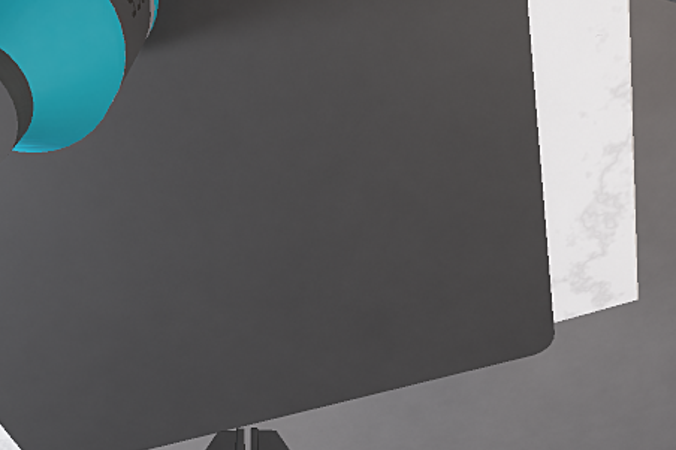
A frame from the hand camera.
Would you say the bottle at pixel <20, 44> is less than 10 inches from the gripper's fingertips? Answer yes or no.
yes
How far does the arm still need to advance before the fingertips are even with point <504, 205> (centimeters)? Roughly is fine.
22 centimeters
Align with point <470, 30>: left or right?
right
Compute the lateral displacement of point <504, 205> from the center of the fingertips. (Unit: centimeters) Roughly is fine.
right 14 centimeters
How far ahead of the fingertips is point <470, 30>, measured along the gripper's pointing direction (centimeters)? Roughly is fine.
22 centimeters
